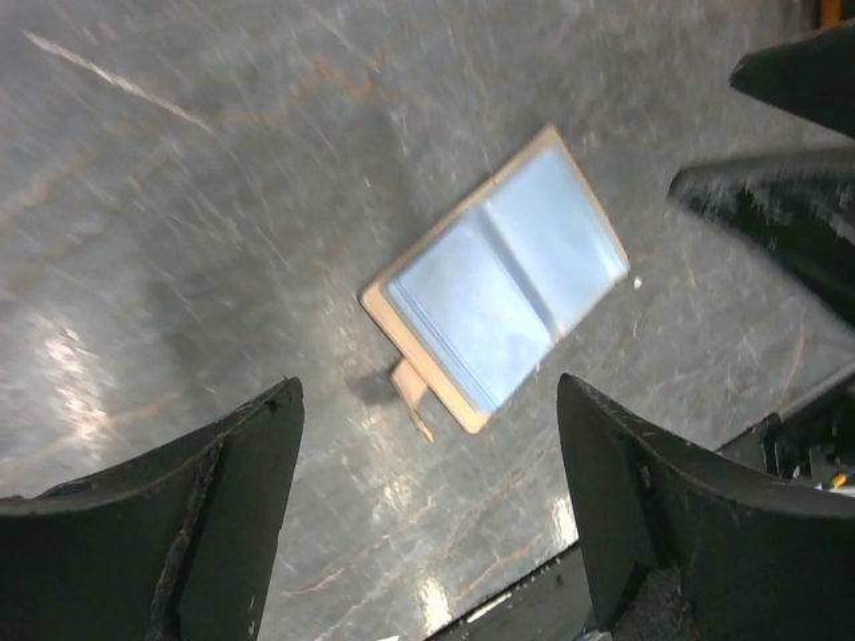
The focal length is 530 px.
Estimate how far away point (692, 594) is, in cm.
7.0
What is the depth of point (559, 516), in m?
0.34
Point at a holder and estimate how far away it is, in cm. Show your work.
Location: (501, 274)
Edges: (437, 222), (550, 349)
Span in pixels = sqrt((550 - 437)^2 + (349 - 222)^2) = 170 px
Real span: about 10.0 cm
Distance from the camera = focal length * real span / span in pixels = 530 * 10.0 / 170 = 31.2 cm
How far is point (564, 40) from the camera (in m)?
0.32
